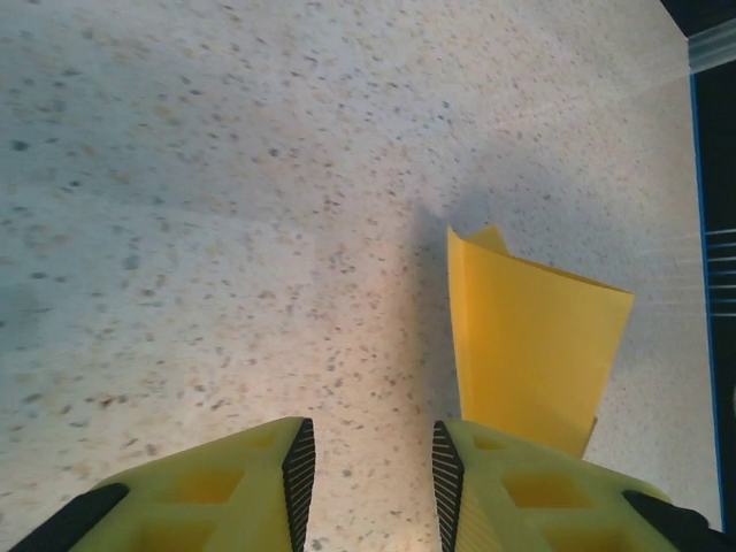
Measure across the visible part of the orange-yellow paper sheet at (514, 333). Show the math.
Real size ≈ 6.2 cm
Opposite edges: (452, 313), (610, 366)
Size in the image = √((610 - 452)² + (366 - 313)²) = 167 px
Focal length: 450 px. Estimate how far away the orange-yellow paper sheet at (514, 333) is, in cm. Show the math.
Depth = focal length × real size / size in the image = 450 × 6.2 / 167 = 16.7 cm
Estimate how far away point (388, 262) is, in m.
0.196
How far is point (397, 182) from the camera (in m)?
0.204
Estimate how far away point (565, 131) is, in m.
0.322
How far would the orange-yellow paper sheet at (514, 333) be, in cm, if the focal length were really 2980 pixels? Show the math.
Depth = focal length × real size / size in the image = 2980 × 6.2 / 167 = 110.6 cm
